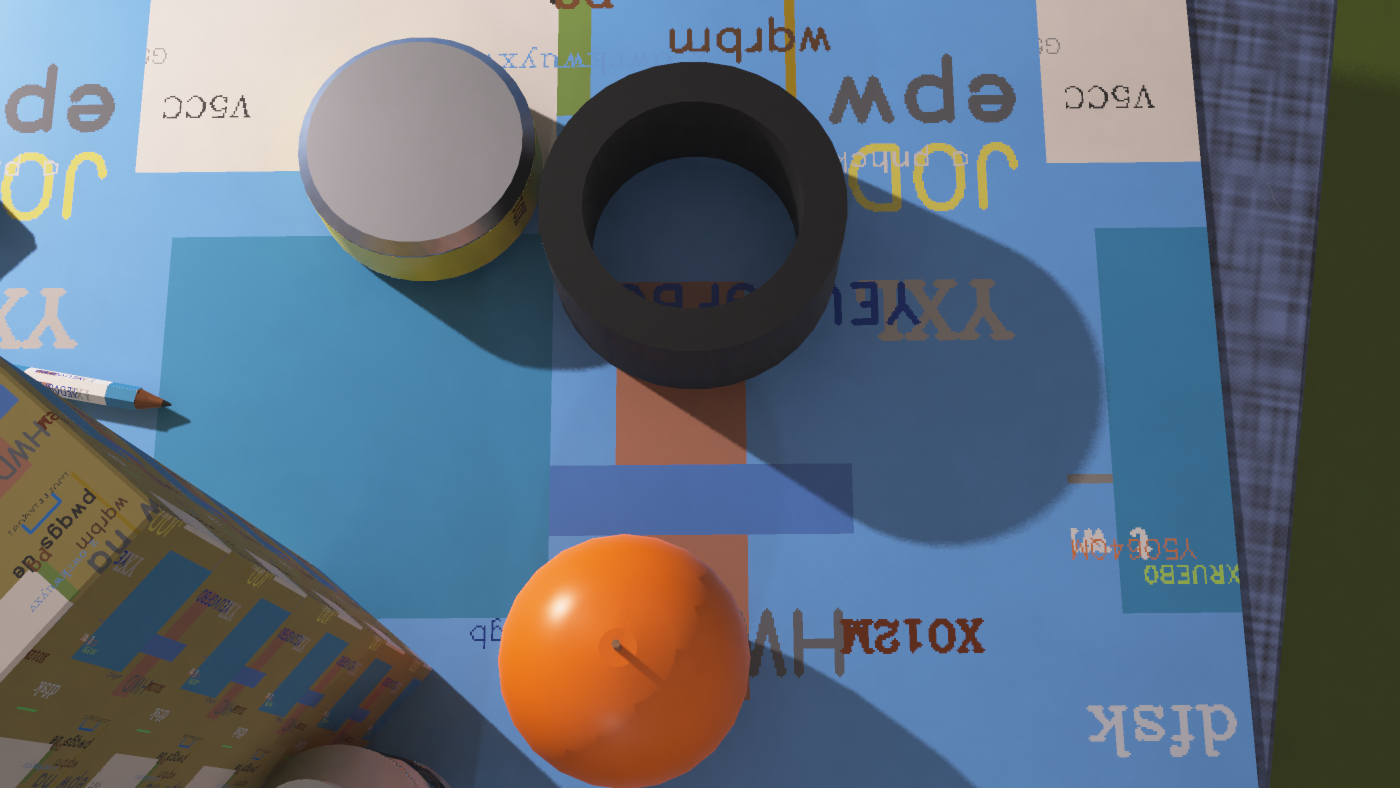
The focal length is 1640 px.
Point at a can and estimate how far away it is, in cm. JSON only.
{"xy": [421, 158], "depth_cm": 58.1}
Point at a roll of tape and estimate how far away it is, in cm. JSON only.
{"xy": [675, 129], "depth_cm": 59.2}
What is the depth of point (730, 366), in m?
0.57
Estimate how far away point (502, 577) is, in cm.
57.7
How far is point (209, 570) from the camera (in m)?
0.33
